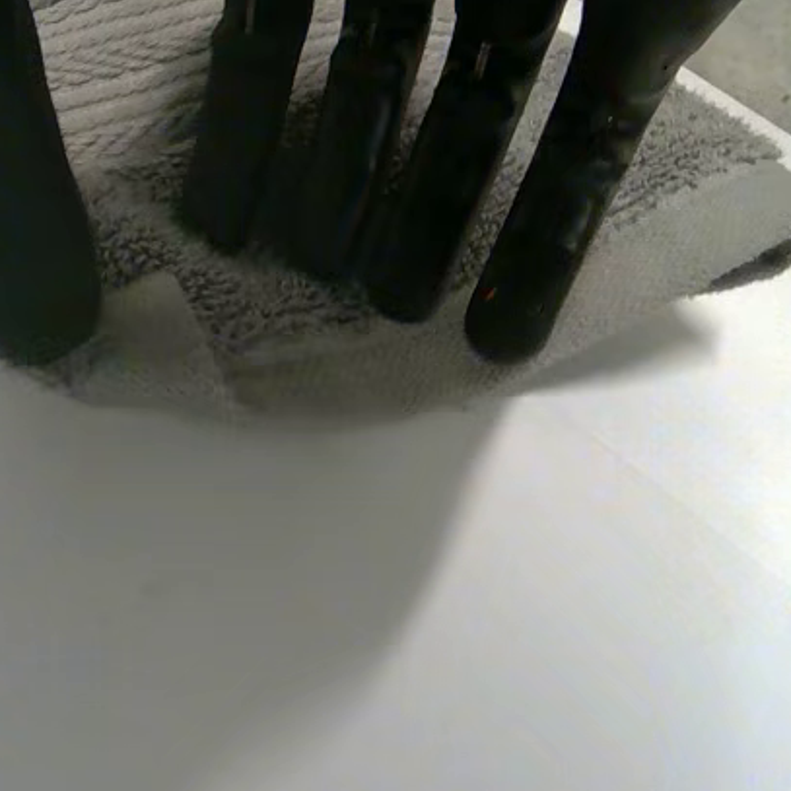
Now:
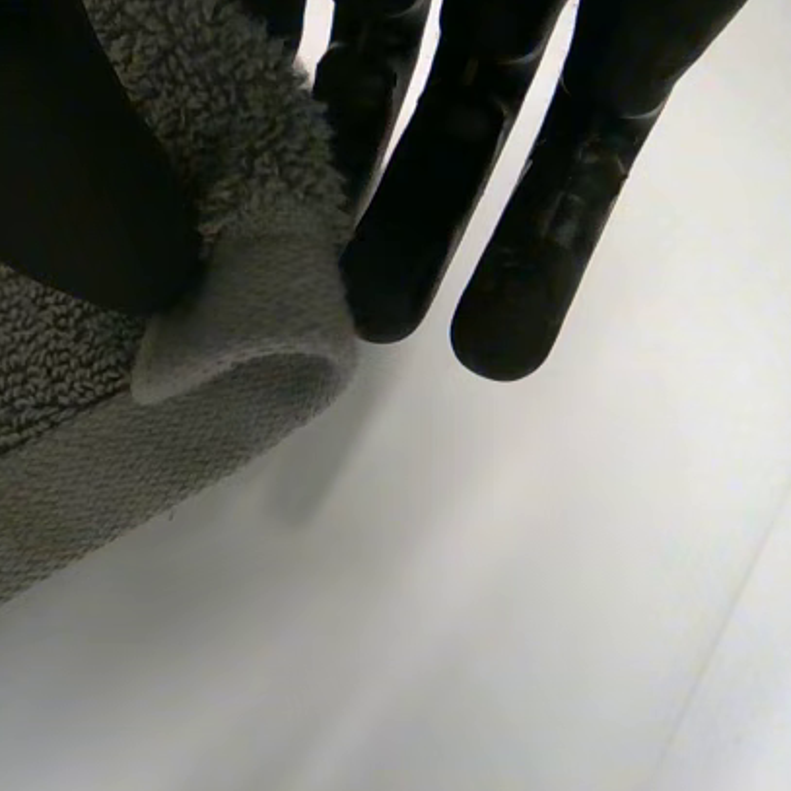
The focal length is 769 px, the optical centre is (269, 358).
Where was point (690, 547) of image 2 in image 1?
out of view
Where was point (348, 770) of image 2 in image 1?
out of view
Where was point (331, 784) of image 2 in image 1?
out of view
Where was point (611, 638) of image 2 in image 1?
out of view
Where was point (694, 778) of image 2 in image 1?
out of view
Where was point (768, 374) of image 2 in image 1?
out of view
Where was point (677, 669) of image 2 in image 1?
out of view
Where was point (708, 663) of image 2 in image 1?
out of view
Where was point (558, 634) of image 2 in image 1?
out of view
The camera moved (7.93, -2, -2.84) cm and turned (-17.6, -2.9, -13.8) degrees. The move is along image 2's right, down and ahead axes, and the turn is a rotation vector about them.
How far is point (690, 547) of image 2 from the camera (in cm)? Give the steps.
In image 1: out of view, so can't triangulate
Depth ≈ 26.4 cm
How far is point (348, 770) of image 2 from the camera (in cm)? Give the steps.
In image 1: out of view, so can't triangulate
Depth ≈ 19.1 cm
